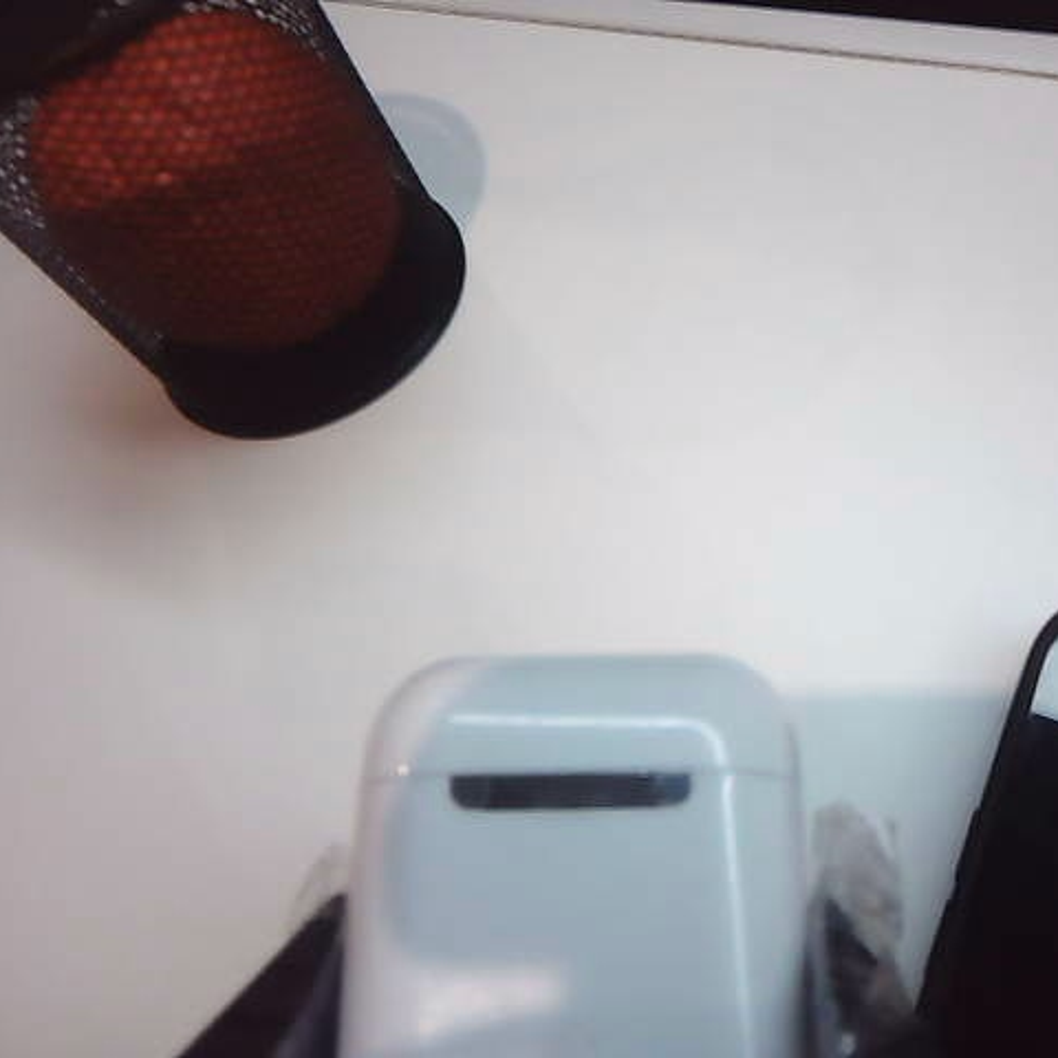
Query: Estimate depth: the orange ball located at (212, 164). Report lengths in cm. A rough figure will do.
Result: 19 centimeters
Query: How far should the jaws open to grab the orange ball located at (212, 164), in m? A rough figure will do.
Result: 0.07 meters
